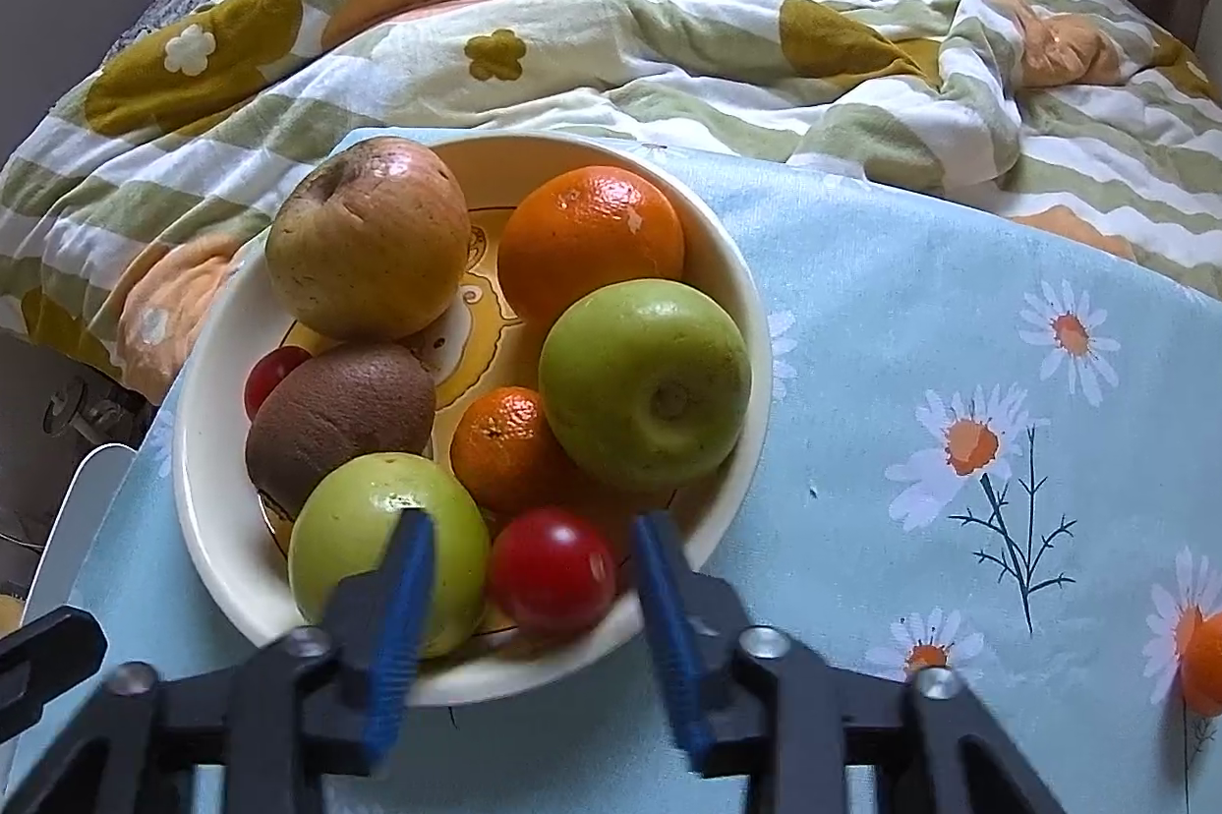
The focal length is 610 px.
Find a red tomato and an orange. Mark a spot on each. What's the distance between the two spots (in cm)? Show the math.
Red tomato: at (552, 567), depth ≈ 13.0 cm
Orange: at (595, 226), depth ≈ 16.6 cm
Difference in the image plane ≈ 8.6 cm
Depth difference = 16.6 - 13.0 = 3.6 cm
Straight-line distance = √(difference in the image plane² + depth difference²) = √(8.6² + 3.6²) = 9.3 cm
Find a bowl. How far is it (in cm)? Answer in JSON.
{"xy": [475, 350], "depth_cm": 21.1}
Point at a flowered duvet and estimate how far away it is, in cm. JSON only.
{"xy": [699, 0], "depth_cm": 53.5}
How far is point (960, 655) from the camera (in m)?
0.13
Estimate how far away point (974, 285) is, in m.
0.18
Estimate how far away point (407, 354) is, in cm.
18.6
